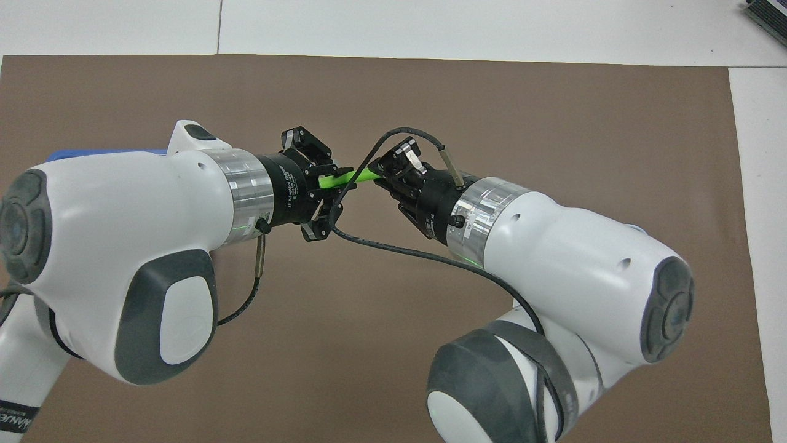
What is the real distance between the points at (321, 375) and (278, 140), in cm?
49.3
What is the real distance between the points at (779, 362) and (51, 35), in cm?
169.6
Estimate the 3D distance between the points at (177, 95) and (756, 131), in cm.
127.0
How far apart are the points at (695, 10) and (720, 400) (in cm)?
84.7
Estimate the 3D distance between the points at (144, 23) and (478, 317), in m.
0.97
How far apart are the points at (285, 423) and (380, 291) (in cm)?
31.1
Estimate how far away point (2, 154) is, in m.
0.90
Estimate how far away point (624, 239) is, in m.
0.28
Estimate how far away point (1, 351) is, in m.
0.34
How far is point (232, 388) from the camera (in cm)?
82.5
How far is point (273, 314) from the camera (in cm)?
85.1
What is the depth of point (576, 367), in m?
0.32
